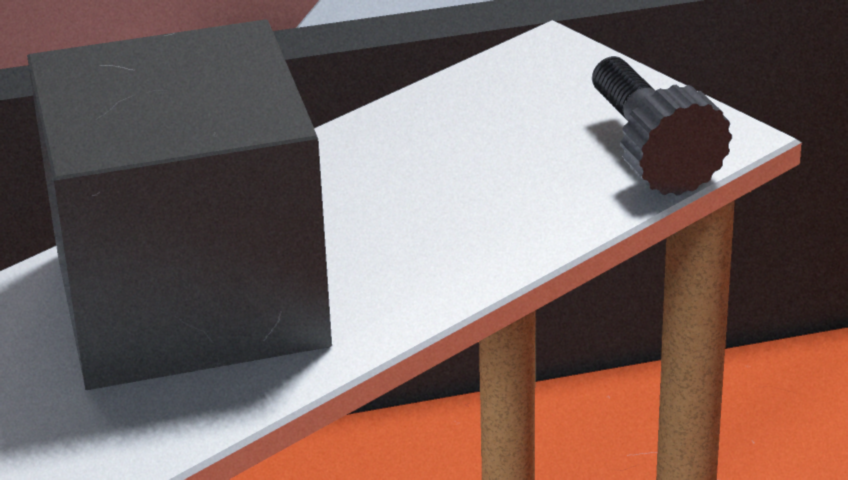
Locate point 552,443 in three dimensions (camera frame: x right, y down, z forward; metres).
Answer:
(0.044, 0.070, 0.726)

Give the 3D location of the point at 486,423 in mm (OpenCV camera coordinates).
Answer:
(18, 53, 600)

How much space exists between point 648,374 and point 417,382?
8.4cm

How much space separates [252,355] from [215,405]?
1.6 cm

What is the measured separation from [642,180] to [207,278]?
114 millimetres

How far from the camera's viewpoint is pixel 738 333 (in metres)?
0.770

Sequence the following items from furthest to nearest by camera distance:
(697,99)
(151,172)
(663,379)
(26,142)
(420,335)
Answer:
(26,142) → (663,379) → (697,99) → (420,335) → (151,172)

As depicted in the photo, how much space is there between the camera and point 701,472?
1.770 feet

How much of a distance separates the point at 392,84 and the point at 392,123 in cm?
16.3

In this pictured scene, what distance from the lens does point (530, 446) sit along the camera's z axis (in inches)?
23.83

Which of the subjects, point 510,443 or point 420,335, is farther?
point 510,443

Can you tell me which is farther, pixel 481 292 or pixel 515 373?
pixel 515 373

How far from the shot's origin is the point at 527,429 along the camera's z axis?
60.0 cm

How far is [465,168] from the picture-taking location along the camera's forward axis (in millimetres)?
497

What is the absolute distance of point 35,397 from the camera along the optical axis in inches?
16.89

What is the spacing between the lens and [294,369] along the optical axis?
434 millimetres

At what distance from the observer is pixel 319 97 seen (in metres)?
0.674
